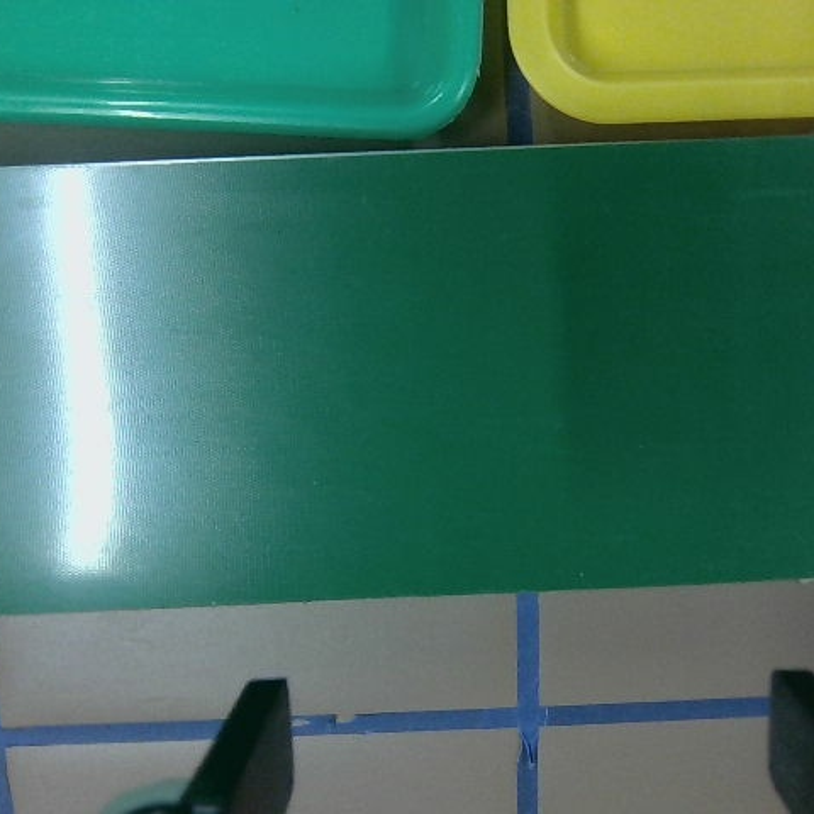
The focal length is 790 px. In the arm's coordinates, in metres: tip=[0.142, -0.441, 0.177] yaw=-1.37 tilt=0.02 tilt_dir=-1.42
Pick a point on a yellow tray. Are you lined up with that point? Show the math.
Yellow tray: pixel (607, 60)
Spot straight below the gripper: (496, 537)
Offset right in the picture: about 0.049 m
Offset up in the picture: about 0.175 m
Picture right, in the arm's axes = (cos(yaw), sin(yaw)) = (cos(-1.37), sin(-1.37)) = (0.199, -0.980)
Picture up, in the arm's axes = (-sin(yaw), cos(yaw)) = (0.980, 0.199)
Move = offset right * picture right + offset up * picture up = 0.049 * (0.199, -0.980) + 0.175 * (0.980, 0.199) = (0.181, -0.013) m
New position = tip + move = (0.142, -0.441) + (0.181, -0.013) = (0.323, -0.454) m
Distance to move = sqrt(0.181^2 + (-0.013)^2) = 0.181 m
Lined up (within 0.02 m)? 0.181 >= 0.02, so no
